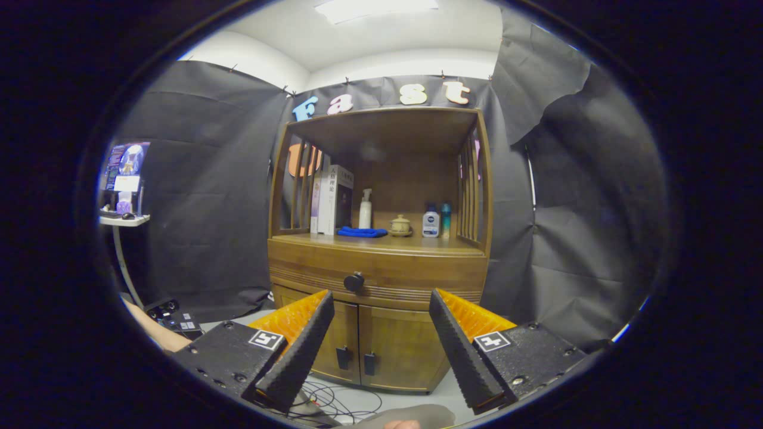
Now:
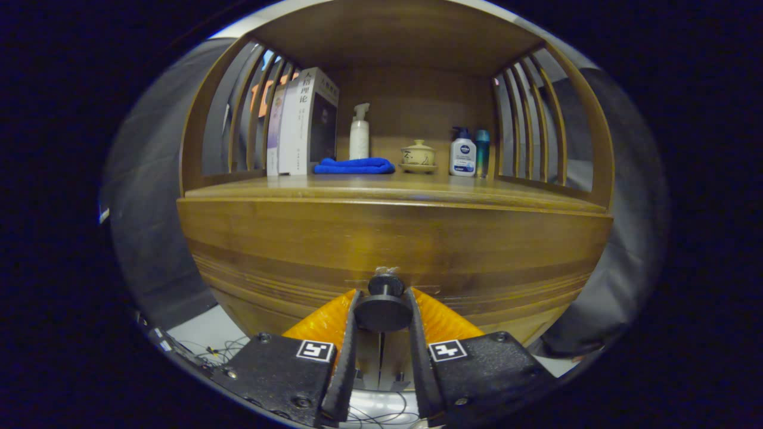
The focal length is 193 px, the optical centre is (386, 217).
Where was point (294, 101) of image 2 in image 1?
[326, 189]
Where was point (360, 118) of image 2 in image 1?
[366, 199]
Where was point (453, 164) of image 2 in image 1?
[423, 230]
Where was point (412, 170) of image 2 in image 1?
[395, 235]
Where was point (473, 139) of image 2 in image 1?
[438, 210]
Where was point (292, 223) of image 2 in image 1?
[328, 257]
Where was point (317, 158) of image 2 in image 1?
[339, 226]
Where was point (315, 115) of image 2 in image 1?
[338, 199]
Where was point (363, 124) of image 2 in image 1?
[368, 204]
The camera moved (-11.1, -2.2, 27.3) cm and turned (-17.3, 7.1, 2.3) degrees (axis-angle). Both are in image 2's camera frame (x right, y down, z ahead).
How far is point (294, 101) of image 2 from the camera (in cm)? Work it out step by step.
Same point in image 1: (326, 189)
Lens distortion: too large to triangulate
Estimated depth ~ 26.6 cm
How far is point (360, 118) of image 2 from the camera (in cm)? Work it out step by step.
Same point in image 1: (366, 199)
Lens distortion: too large to triangulate
Estimated depth ~ 39.5 cm
